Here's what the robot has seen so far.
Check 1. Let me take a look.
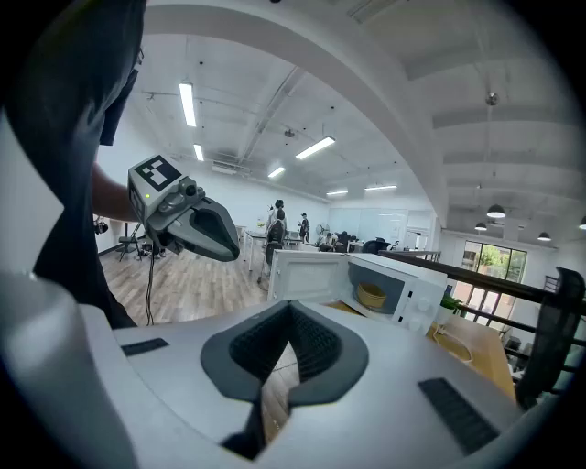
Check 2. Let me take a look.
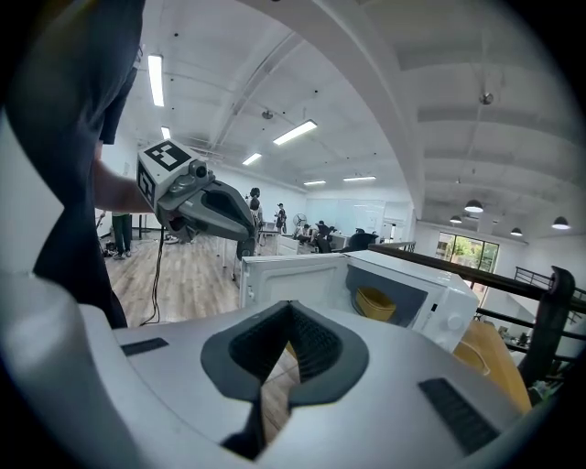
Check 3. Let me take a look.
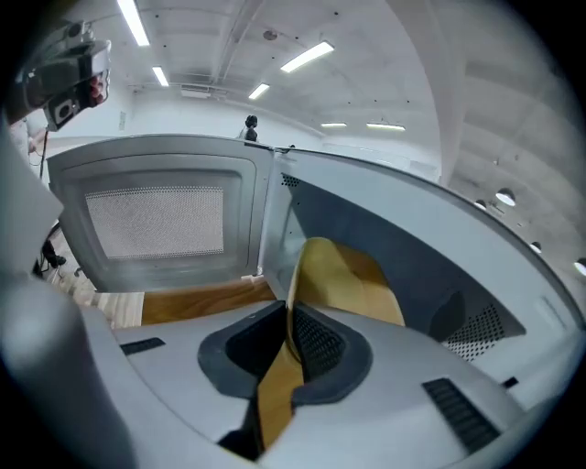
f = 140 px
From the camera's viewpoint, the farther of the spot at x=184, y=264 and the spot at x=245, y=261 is the spot at x=245, y=261.
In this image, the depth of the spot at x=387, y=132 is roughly 3.29 m.
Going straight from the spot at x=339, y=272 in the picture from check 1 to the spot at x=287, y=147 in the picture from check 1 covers 4.52 m.
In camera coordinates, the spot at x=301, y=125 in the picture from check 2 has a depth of 2.18 m.
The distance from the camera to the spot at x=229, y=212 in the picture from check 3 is 0.20 m.
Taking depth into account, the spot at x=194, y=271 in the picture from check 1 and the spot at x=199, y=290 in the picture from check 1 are 0.81 m apart.
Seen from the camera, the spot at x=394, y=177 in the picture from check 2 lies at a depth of 4.27 m.
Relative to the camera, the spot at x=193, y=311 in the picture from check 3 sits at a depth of 0.20 m.
